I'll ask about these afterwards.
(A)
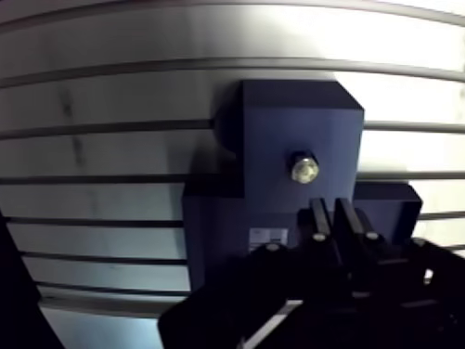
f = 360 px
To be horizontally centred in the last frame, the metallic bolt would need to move left.
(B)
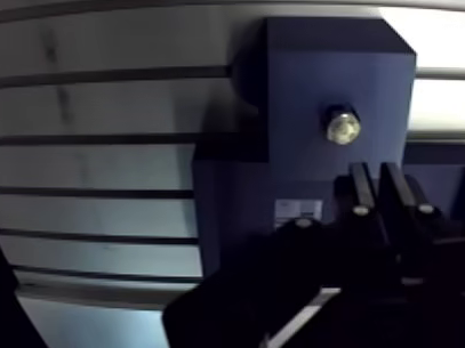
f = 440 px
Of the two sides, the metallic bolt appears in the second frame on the right.
